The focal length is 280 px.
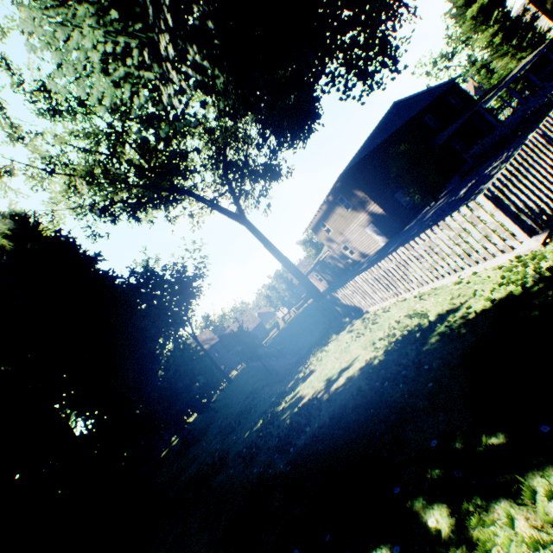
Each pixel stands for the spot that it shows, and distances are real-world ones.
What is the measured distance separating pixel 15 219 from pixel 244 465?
28.7 metres

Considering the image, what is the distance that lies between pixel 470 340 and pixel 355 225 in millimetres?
23864

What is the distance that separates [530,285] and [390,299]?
193 inches

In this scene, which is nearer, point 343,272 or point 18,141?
point 18,141

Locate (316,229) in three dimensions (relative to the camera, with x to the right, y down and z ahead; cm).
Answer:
(467, -547, 3212)

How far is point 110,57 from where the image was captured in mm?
10273

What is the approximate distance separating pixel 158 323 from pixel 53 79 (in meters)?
17.8

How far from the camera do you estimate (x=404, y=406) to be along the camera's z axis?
4176 millimetres

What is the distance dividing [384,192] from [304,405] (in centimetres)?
2143

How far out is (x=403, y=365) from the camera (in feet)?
16.6

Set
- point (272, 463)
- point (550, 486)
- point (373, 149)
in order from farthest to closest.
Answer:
point (373, 149), point (272, 463), point (550, 486)

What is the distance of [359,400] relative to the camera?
5.36 metres

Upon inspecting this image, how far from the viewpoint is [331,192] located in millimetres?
25891

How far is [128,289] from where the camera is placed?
40.0 metres

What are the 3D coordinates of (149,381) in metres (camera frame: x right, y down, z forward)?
(-11.04, 9.09, 23.95)

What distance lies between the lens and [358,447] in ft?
13.9

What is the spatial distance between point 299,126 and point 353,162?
424 inches

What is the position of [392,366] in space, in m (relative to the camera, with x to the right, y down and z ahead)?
(2.30, 1.79, 5.47)

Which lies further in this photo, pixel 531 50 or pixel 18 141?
pixel 531 50

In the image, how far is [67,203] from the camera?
26.0 meters

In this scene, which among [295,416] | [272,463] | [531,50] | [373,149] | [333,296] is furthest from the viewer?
[531,50]

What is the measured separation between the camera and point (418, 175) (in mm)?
18891
